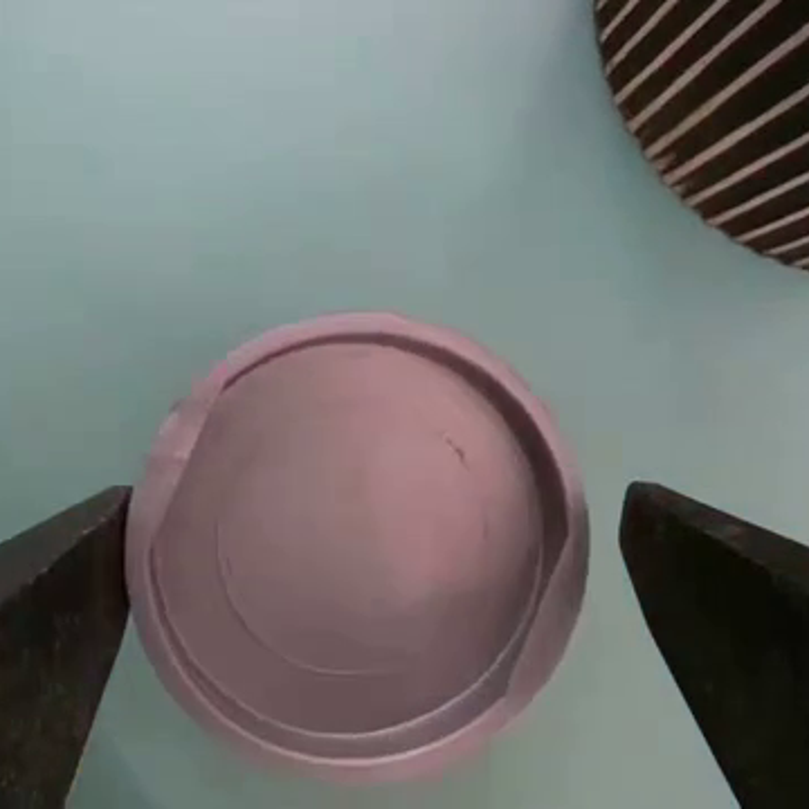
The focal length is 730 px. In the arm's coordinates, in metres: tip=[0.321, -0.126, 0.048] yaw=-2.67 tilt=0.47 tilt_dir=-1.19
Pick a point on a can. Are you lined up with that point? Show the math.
Can: at (358, 540)
Spot straight below the gripper: (404, 527)
Gap right in the picture ≈ -0.007 m
Gap up in the picture ≈ -0.002 m
Picture right, in the arm's axes = (cos(yaw), sin(yaw)) = (cos(-2.67), sin(-2.67)) = (-0.891, -0.454)
Picture up, in the arm's axes = (-sin(yaw), cos(yaw)) = (0.454, -0.891)
Move = gap right × picture right + gap up × picture up = -0.007 × (-0.891, -0.454) + (-0.002) × (0.454, -0.891) = (0.005, 0.005) m
New position = tip + move = (0.321, -0.126) + (0.005, 0.005) = (0.326, -0.121) m
Distance to move = √(0.005² + 0.005²) = 0.007 m
Lined up (within 0.02 m)? 0.007 < 0.02, so yes
